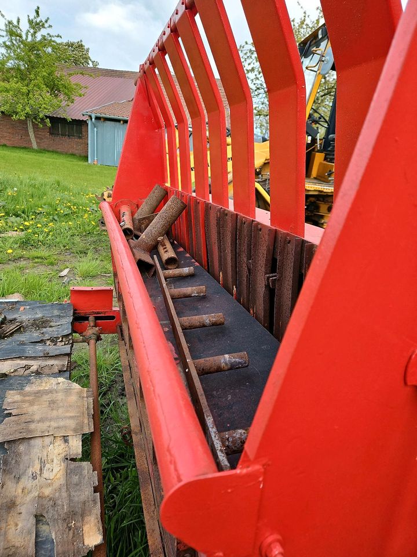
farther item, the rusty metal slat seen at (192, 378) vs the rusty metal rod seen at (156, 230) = rusty metal rod
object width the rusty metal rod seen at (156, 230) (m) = 0.07
